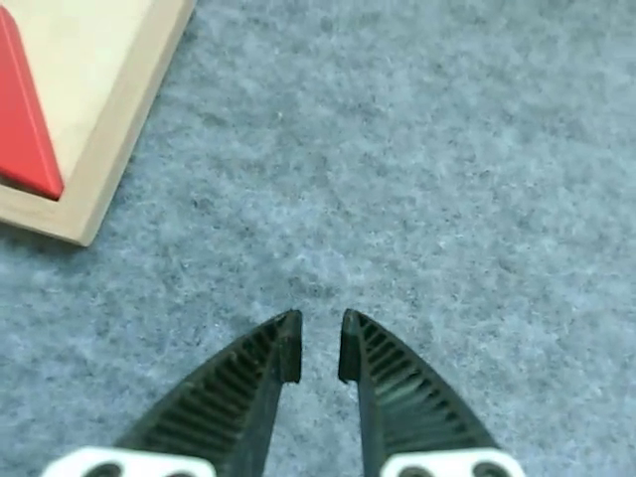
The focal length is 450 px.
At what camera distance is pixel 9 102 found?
13.7 centimetres

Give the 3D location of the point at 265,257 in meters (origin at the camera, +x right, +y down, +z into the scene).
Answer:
(-0.021, 0.006, 0.147)

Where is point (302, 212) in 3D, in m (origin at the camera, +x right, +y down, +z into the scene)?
(-0.010, -0.009, 0.152)

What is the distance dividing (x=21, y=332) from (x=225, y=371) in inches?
3.02

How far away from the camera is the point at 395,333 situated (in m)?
0.15

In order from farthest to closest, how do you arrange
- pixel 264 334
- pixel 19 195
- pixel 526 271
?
pixel 526 271
pixel 19 195
pixel 264 334

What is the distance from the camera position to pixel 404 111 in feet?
0.55

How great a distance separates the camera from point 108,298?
0.451ft

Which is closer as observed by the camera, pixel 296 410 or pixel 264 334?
pixel 264 334

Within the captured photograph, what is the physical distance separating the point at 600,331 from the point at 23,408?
0.19 meters

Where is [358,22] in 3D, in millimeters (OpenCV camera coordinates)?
(10, -83, 172)

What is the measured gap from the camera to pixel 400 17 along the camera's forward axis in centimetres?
17.6

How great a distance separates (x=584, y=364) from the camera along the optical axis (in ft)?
0.51

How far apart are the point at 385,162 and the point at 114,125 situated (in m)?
0.09

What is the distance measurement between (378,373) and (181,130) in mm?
105

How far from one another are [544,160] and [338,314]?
0.10 metres

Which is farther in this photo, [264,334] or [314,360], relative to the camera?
[314,360]

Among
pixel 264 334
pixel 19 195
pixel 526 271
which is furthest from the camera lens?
pixel 526 271

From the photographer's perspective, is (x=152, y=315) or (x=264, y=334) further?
(x=152, y=315)

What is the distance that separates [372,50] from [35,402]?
0.528 ft

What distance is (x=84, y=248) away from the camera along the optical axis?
0.14 metres

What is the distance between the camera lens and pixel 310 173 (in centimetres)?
15.6

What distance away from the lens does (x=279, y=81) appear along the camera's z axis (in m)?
0.16
